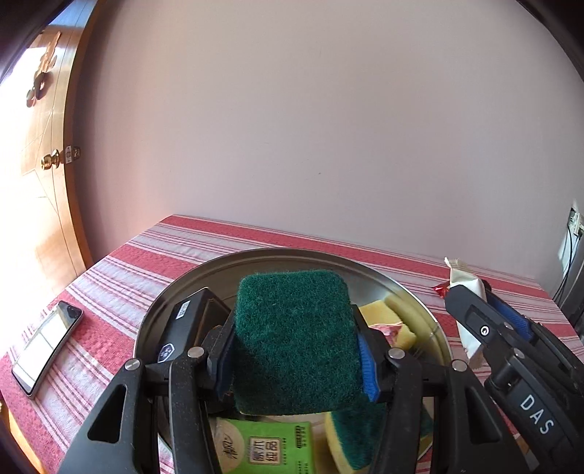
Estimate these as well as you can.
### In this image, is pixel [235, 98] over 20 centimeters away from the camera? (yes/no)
Yes.

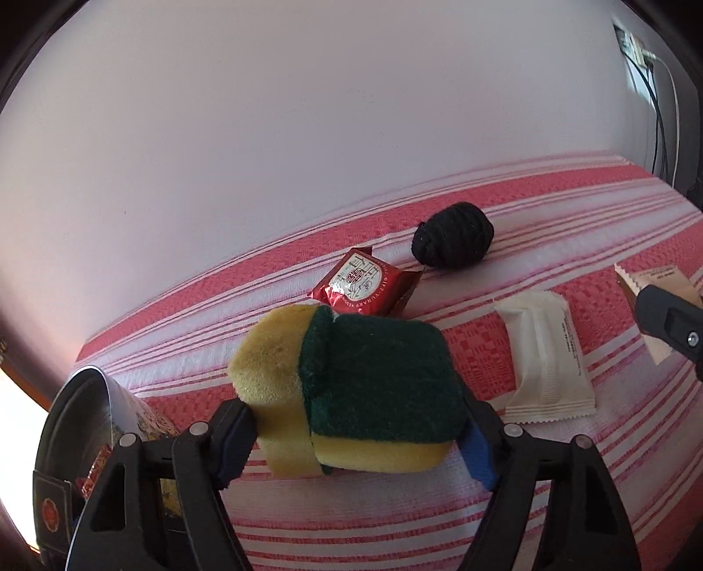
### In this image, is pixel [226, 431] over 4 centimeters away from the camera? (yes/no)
Yes.

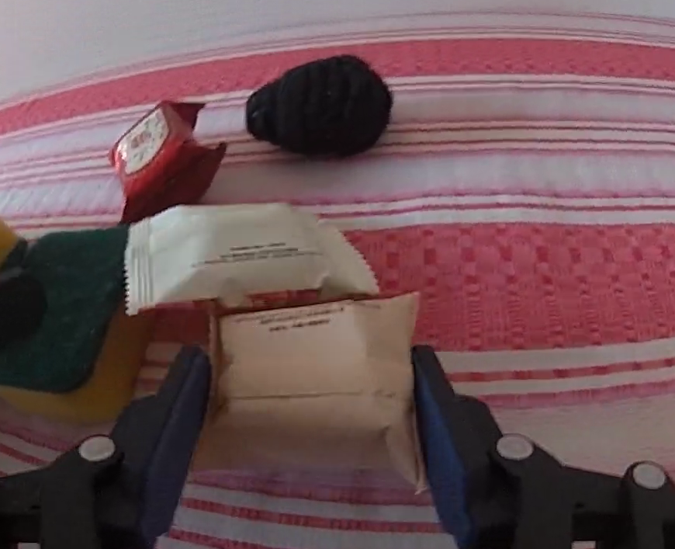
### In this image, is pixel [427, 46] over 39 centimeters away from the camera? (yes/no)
No.

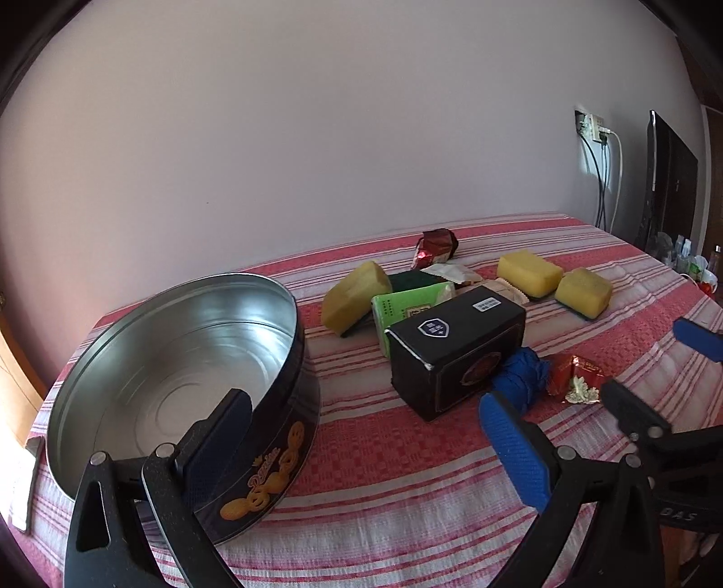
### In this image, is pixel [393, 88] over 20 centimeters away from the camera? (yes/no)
Yes.

